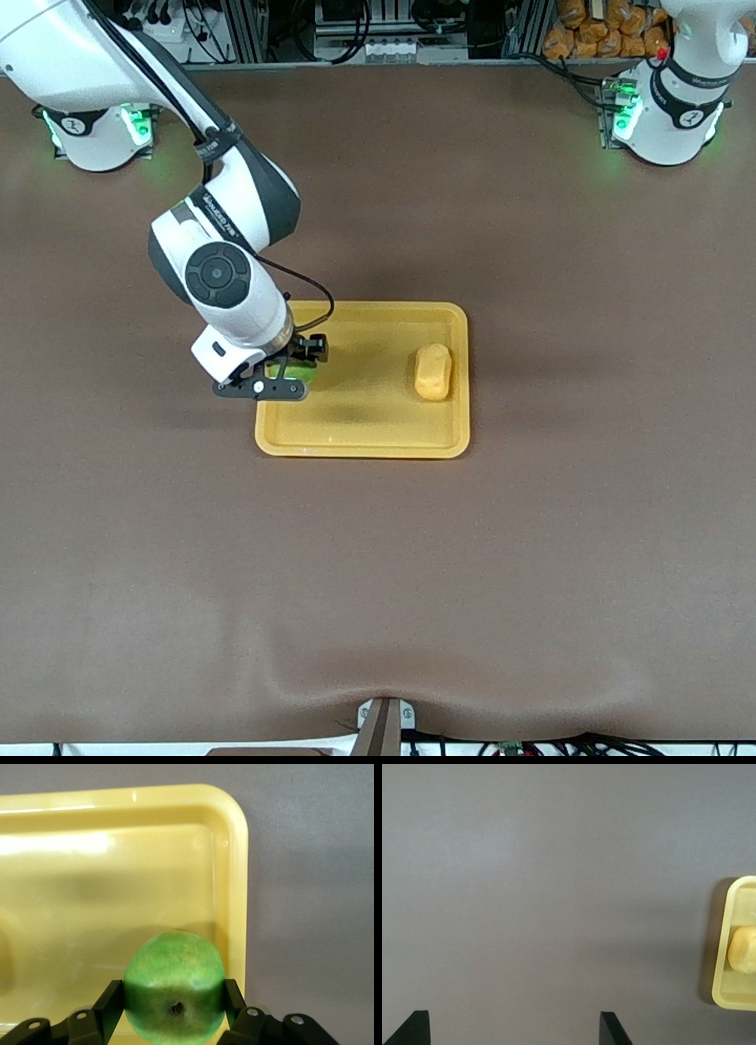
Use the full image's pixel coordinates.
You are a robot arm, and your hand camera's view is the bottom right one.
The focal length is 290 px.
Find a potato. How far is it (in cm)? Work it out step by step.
Position in the image: (747, 949)
Edges: (748, 925), (748, 973)
Size in the image = 973 - 925 = 48 px
Actual size: about 9.1 cm
Distance from the camera = focal length * actual size / size in the image = 290 * 9.1 / 48 = 55.0 cm
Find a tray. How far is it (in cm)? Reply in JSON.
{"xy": [721, 964], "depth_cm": 56.7}
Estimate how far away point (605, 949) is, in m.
0.605
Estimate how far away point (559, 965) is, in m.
0.621
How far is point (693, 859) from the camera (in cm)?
55.6
